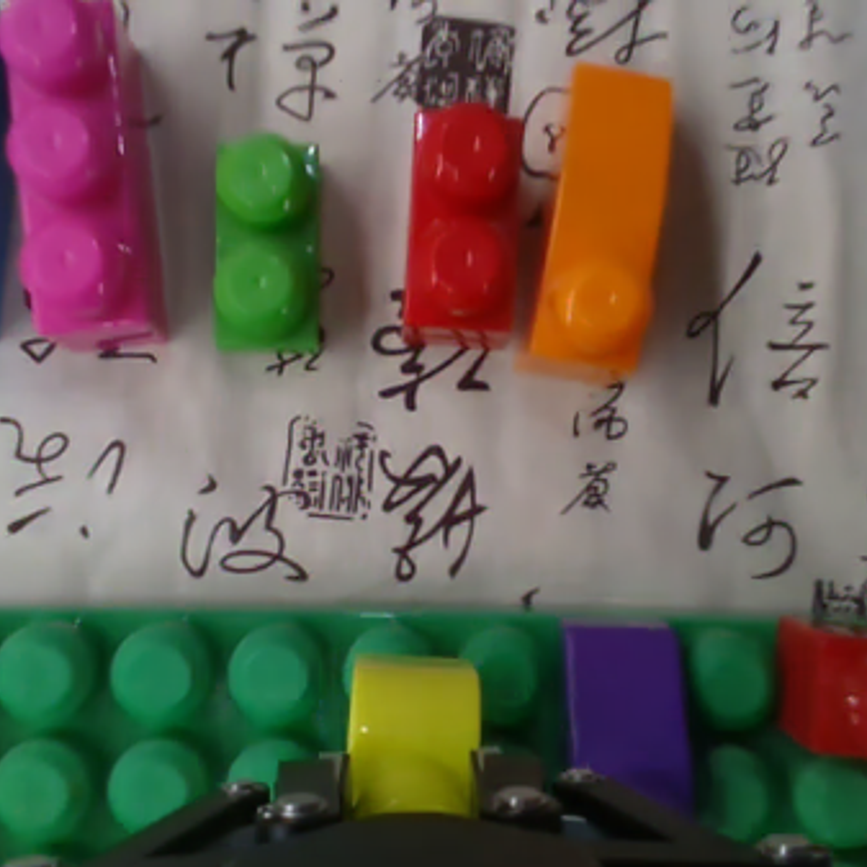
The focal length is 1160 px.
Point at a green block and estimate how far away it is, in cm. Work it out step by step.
Pixel: (263, 292)
Opposite edges: (267, 135), (267, 351)
Size in the image = 351 − 135 = 216 px
Physical size ≈ 6.2 cm
Depth = focal length × physical size ÷ size in the image = 1160 × 6.2 ÷ 216 = 33.3 cm
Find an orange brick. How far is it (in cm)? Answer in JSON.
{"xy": [595, 299], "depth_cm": 31.4}
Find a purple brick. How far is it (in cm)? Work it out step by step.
Pixel: (623, 667)
Opposite edges: (571, 723), (684, 714)
Size in the image = √((684 − 571)² + (723 − 714)²) = 113 px
Physical size ≈ 3.1 cm
Depth = focal length × physical size ÷ size in the image = 1160 × 3.1 ÷ 113 = 31.8 cm
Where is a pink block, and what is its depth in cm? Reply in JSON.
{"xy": [93, 279], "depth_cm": 30.6}
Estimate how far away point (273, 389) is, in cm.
36.3
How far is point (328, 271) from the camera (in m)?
0.367
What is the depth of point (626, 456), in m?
0.367
